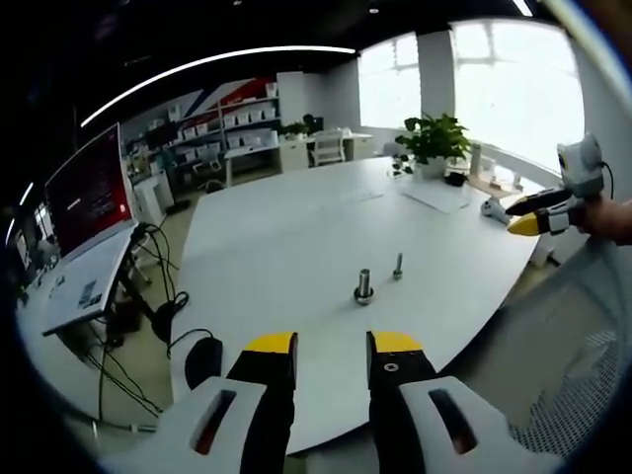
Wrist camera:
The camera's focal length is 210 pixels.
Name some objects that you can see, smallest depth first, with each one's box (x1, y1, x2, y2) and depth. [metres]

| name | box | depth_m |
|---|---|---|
| black computer mouse | [185, 337, 223, 390] | 0.242 |
| metal bolt | [354, 269, 374, 305] | 0.349 |
| white game controller | [481, 198, 511, 225] | 0.570 |
| green potted plant | [395, 113, 471, 179] | 0.864 |
| white chair | [311, 130, 346, 167] | 3.199 |
| green potted plant | [276, 121, 309, 140] | 3.316 |
| white storage bin | [168, 105, 182, 121] | 3.659 |
| white storage bin | [266, 82, 277, 98] | 4.481 |
| white storage bin | [237, 112, 250, 124] | 4.545 |

